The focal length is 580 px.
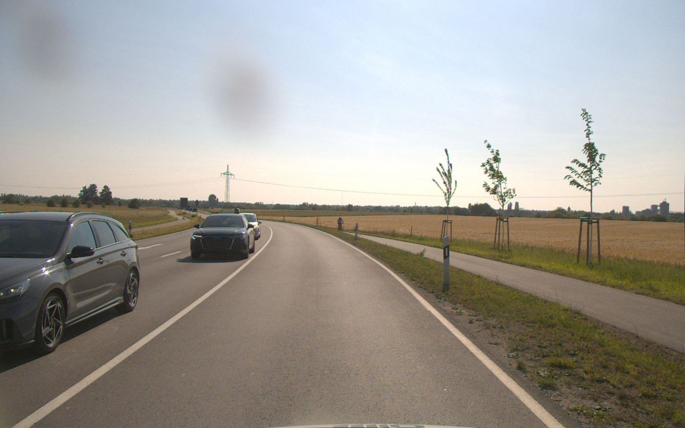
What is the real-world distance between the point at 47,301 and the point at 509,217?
28.3m

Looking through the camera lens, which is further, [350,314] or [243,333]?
[350,314]

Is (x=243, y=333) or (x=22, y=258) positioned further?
(x=243, y=333)

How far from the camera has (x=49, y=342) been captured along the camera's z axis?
6266 mm

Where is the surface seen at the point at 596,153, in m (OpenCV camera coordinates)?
(9.42, -2.08, 21.82)

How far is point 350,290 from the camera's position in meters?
11.4

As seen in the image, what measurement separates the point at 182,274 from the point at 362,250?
1039cm

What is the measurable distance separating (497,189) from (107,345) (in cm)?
2750

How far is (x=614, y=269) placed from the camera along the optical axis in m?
18.7

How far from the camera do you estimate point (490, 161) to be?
3153cm

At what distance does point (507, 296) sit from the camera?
10763 millimetres

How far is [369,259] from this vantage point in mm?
18921

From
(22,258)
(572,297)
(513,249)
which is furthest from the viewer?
(513,249)

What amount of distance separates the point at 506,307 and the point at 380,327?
2.66 m

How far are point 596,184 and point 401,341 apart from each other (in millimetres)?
17301

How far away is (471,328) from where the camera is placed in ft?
25.9

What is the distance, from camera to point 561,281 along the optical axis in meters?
15.3

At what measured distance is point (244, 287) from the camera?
11.8 metres

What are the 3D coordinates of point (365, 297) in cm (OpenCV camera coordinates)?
(31, 150, 1046)

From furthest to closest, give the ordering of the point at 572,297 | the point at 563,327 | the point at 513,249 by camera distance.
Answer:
the point at 513,249 > the point at 572,297 > the point at 563,327

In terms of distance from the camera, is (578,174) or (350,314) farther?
(578,174)

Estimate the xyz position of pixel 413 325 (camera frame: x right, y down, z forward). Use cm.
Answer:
(90, 151, 794)

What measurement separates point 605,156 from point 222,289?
1570 cm
